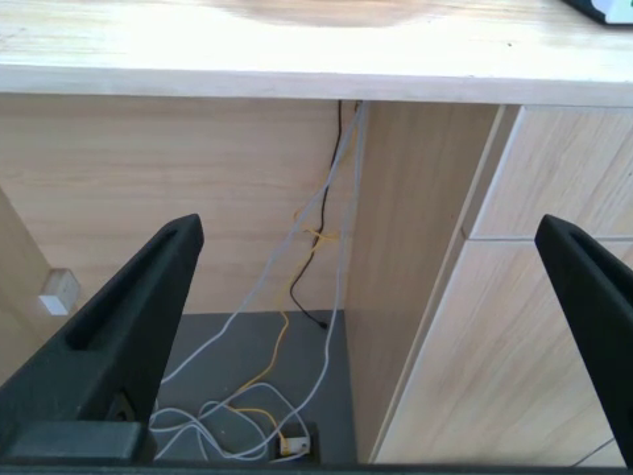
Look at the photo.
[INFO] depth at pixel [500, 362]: 53.8 centimetres.
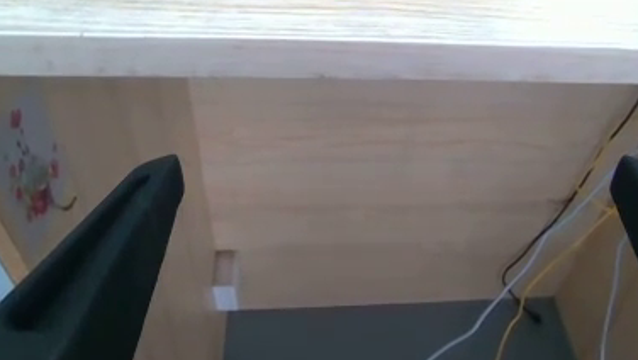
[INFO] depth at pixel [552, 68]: 17.4 centimetres.
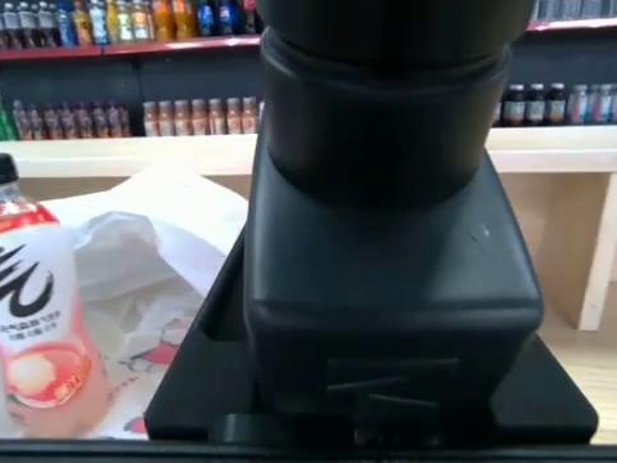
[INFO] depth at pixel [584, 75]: 166.0 centimetres.
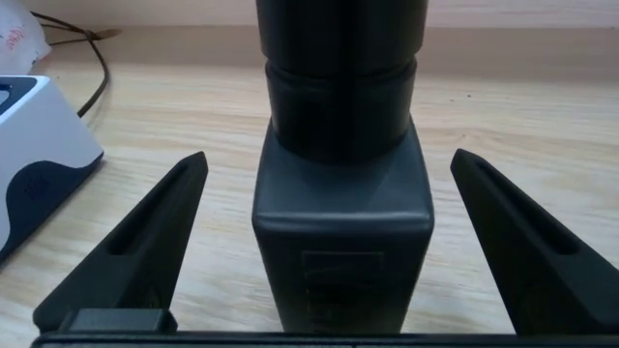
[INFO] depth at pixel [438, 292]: 14.5 centimetres.
